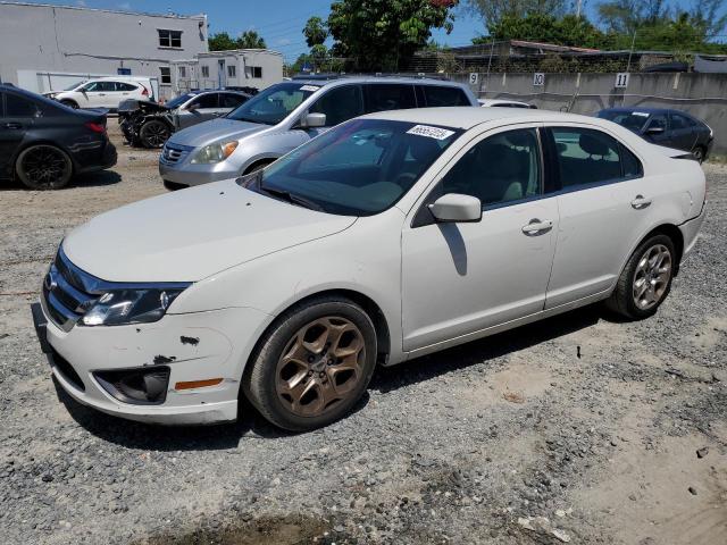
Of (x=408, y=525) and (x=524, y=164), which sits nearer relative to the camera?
(x=408, y=525)

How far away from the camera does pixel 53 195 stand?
908cm

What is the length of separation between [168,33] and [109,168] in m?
41.2

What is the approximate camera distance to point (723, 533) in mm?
2670

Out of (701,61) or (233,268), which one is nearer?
(233,268)

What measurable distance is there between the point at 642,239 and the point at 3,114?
344 inches

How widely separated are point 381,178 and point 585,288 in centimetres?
174

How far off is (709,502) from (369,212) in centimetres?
217

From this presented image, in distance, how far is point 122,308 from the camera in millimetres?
2711

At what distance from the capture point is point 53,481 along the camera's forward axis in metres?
2.79

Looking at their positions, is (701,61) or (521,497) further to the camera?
(701,61)

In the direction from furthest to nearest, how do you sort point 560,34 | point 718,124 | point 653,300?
point 560,34 > point 718,124 > point 653,300

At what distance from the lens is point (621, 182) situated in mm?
4363

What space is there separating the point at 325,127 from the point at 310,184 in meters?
4.31

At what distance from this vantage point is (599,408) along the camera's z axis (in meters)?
3.62

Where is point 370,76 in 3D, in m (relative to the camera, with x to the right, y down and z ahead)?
(0.10, -2.75, 8.50)

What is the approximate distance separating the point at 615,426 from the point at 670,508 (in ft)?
2.19

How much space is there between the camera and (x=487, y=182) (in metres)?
3.70

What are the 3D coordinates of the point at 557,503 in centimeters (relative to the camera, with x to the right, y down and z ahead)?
(90, 107, 280)

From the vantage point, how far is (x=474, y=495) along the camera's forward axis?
9.25 ft

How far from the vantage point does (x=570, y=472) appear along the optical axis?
3018mm

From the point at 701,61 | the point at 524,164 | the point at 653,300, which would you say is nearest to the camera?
the point at 524,164

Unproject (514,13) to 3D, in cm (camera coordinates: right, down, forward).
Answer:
(1426, -2459, 5728)
